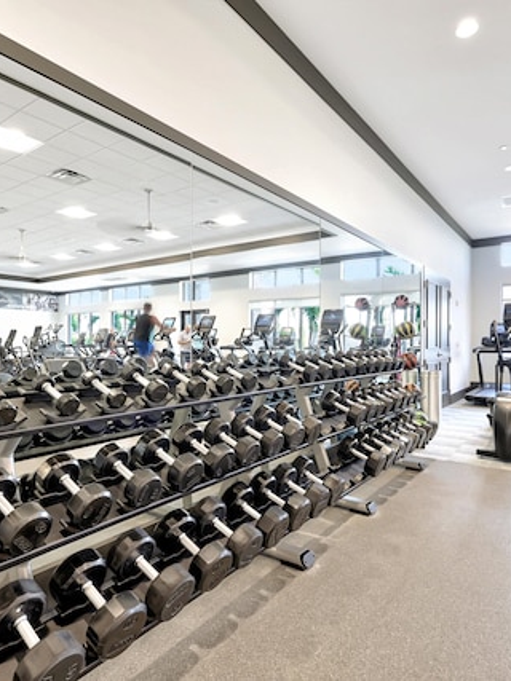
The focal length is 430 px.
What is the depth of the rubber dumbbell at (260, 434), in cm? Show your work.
Edge pixels: (235, 415), (281, 451)
Real span: about 33.6 cm
Apparent span = sqrt((281 - 235)^2 + (451 - 415)^2) = 58 px
Distance from the camera = focal length * real span / apparent span = 430 * 33.6 / 58 = 249.1 cm
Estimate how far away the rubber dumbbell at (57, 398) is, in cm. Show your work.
Edge pixels: (45, 378), (76, 414)
Real span: about 18.5 cm
Apparent span = sqrt((76 - 45)^2 + (414 - 378)^2) = 48 px
Distance from the camera = focal length * real span / apparent span = 430 * 18.5 / 48 = 165.7 cm
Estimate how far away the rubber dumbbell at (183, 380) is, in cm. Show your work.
Edge pixels: (156, 366), (205, 394)
Real span: about 28.4 cm
Apparent span = sqrt((205 - 156)^2 + (394 - 366)^2) = 56 px
Distance from the camera = focal length * real span / apparent span = 430 * 28.4 / 56 = 218.1 cm
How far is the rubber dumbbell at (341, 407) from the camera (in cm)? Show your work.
Edge pixels: (321, 397), (367, 419)
Real span: about 42.0 cm
Apparent span = sqrt((367 - 321)^2 + (419 - 397)^2) = 51 px
Distance from the camera = focal length * real span / apparent span = 430 * 42.0 / 51 = 354.1 cm
